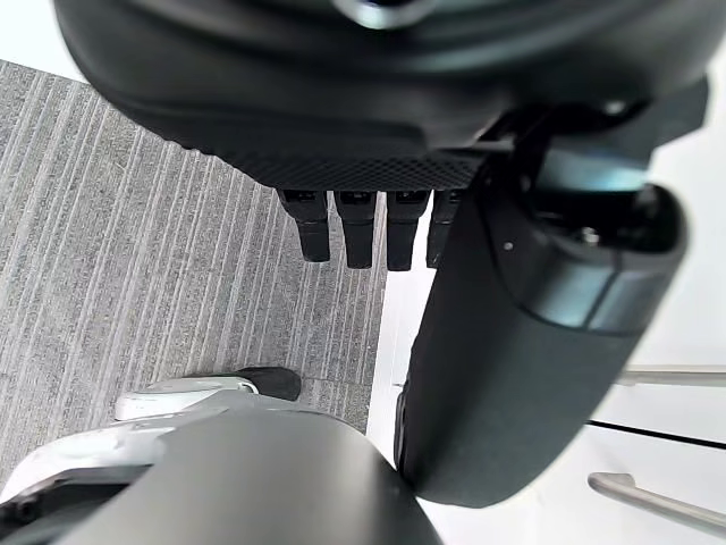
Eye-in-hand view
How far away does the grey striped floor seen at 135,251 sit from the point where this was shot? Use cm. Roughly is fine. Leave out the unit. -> 57
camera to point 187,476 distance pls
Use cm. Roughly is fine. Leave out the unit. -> 7
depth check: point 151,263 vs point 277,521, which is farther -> point 151,263
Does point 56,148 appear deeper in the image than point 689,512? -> yes
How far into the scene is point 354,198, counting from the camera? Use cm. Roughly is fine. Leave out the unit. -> 12
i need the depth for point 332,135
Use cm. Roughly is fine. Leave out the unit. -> 5
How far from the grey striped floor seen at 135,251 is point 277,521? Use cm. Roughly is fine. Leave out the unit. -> 65
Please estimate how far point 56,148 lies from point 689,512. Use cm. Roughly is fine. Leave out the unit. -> 87
